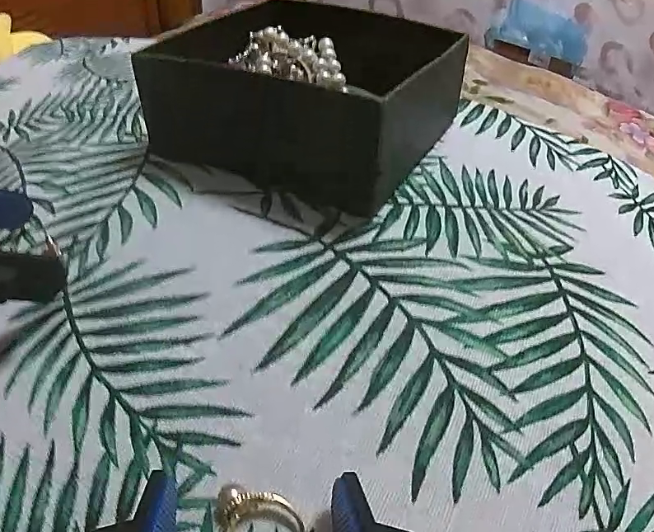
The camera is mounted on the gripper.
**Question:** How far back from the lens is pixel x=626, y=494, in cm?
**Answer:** 13.1 cm

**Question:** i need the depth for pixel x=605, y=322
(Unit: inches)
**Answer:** 7.3 in

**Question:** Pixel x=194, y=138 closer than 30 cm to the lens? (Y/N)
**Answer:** Y

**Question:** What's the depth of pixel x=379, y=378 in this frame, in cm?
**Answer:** 15.8 cm

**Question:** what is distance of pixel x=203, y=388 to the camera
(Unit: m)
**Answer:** 0.152 m

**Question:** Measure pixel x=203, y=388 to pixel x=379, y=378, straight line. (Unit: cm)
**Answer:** 5.6 cm

